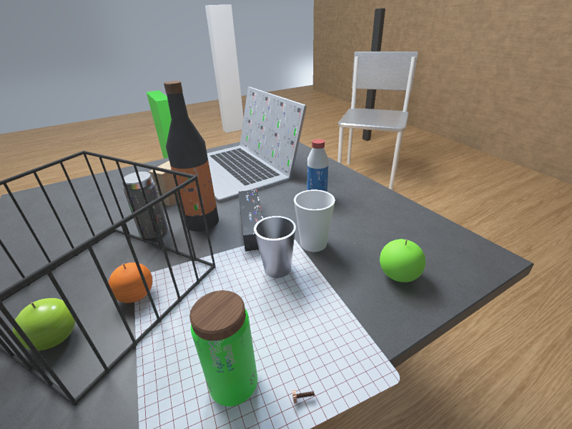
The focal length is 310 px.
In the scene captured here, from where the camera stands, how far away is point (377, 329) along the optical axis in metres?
0.464

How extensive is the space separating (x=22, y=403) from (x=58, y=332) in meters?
0.086

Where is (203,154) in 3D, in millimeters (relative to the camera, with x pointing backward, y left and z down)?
(-622, 163, -119)

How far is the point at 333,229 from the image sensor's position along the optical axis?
680 millimetres

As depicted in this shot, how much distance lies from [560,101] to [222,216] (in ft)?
8.605

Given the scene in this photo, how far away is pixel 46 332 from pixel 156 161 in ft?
2.327

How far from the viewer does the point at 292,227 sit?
21.53 inches

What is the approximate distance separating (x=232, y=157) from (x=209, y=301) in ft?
2.412

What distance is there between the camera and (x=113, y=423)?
1.212 ft

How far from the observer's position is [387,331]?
462mm

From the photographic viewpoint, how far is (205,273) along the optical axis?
56.8cm

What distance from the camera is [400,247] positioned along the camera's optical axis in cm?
51.8

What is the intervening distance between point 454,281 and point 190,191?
1.703 feet

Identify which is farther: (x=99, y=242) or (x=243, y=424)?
(x=99, y=242)

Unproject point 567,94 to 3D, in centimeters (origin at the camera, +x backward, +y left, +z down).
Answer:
(-213.3, -190.7, -81.7)

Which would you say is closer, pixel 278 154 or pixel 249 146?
pixel 278 154

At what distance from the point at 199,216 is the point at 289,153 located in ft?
1.062

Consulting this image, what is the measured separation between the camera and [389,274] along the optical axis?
52.7 cm

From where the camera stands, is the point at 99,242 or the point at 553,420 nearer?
the point at 99,242

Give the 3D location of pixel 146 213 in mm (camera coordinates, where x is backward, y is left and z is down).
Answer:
(-635, 282, -2)

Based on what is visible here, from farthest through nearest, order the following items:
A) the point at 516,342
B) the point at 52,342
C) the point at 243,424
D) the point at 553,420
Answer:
the point at 516,342 > the point at 553,420 > the point at 52,342 > the point at 243,424

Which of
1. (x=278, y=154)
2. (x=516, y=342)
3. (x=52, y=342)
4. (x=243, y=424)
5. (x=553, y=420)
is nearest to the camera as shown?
(x=243, y=424)

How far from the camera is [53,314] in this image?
0.436 m
